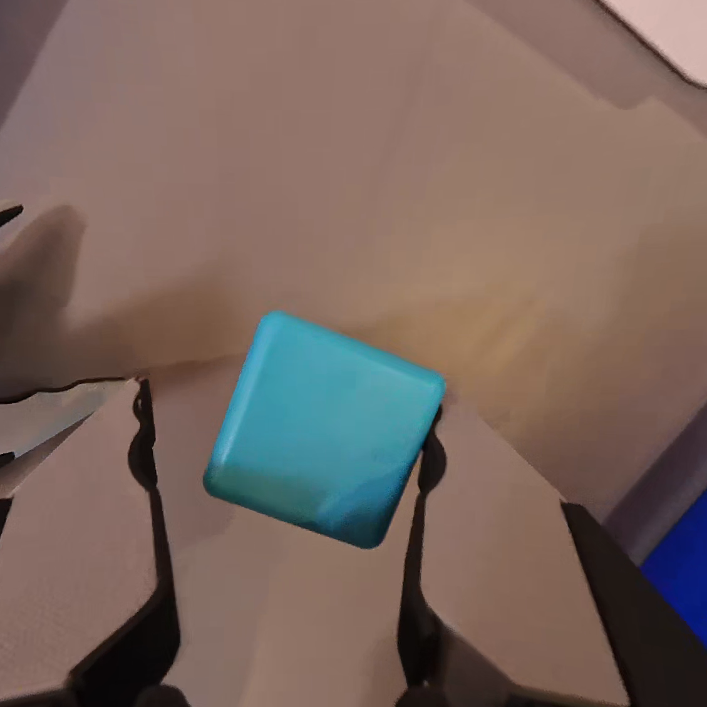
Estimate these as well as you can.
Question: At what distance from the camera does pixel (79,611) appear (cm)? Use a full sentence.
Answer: Pixel (79,611) lies at roughly 6.0 centimetres from the camera.

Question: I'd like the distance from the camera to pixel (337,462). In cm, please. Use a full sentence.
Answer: The z-distance from the camera to pixel (337,462) is 10.5 centimetres.

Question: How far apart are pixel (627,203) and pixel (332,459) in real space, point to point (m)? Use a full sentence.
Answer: The segment joining pixel (627,203) and pixel (332,459) has a length of 0.264 metres.

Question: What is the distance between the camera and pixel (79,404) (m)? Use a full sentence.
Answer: Pixel (79,404) has a depth from the camera of 0.209 metres.

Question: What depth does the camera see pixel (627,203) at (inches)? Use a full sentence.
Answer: The z-distance from the camera to pixel (627,203) is 12.0 inches.

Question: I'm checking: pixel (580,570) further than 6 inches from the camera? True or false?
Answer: False

